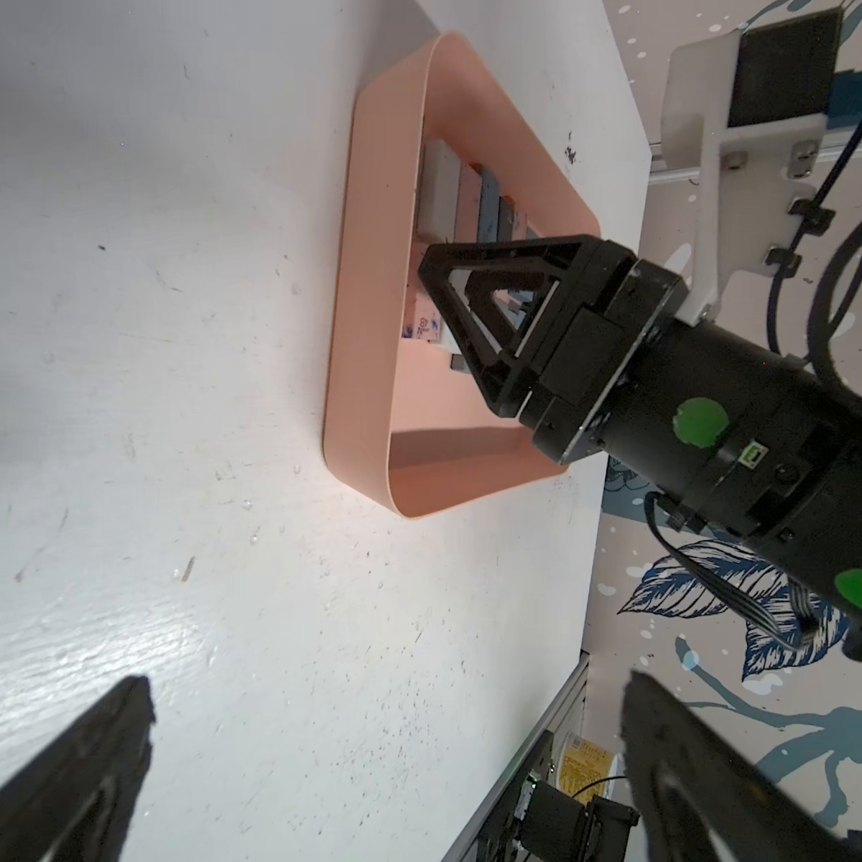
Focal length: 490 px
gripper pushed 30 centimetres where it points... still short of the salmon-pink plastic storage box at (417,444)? nope
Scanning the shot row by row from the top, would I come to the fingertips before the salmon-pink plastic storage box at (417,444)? Nope.
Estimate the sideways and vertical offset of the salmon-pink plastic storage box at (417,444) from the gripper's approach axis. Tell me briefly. Go 2.0 centimetres to the right and 5.0 centimetres down.
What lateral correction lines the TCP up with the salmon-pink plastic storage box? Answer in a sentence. The off-center distance of the salmon-pink plastic storage box from the gripper centerline is 2.0 centimetres to the right.
